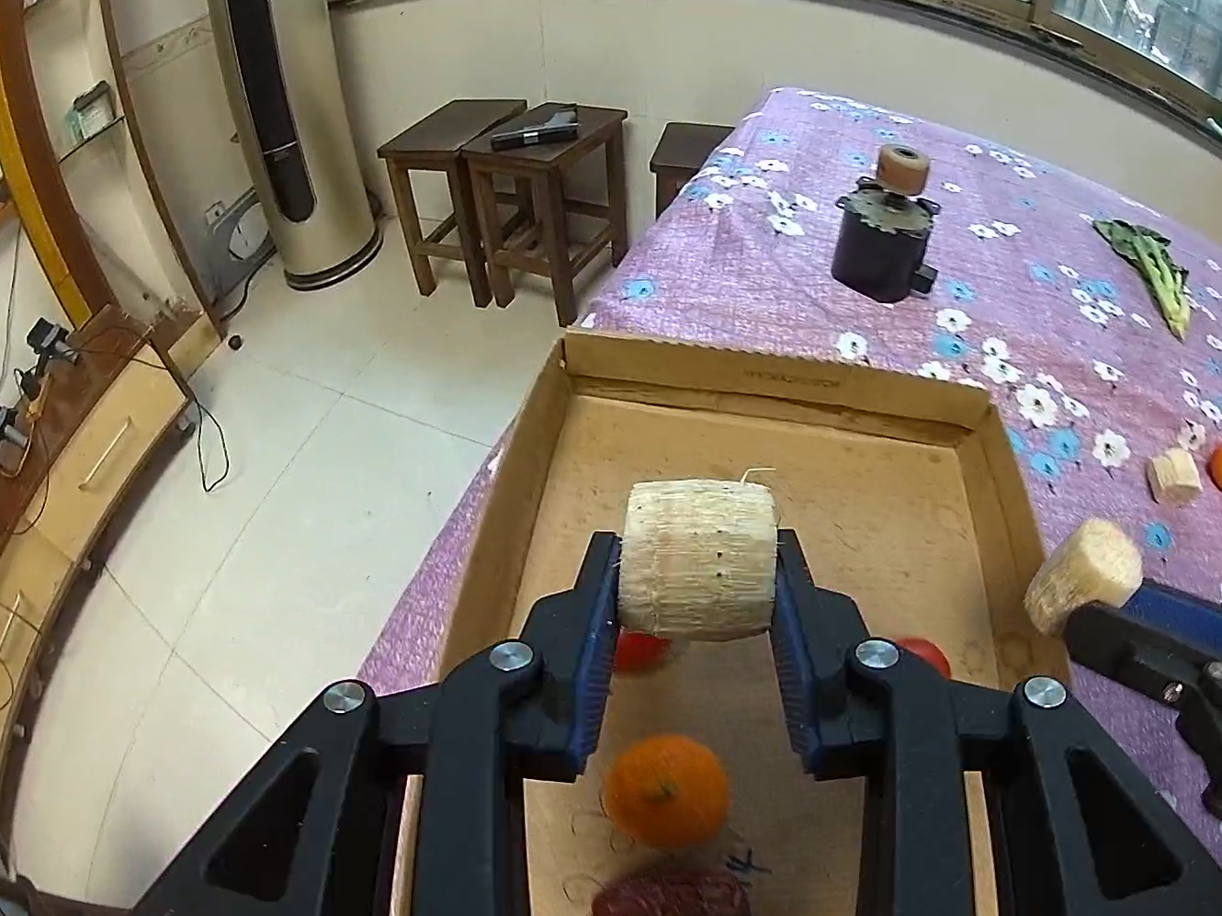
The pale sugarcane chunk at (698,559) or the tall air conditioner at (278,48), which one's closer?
The pale sugarcane chunk is the nearer one.

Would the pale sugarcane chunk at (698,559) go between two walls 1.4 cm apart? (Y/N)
N

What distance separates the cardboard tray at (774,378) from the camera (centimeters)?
The cardboard tray at (774,378) sits about 24 cm away.

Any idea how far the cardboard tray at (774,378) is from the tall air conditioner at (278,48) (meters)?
~1.63 m

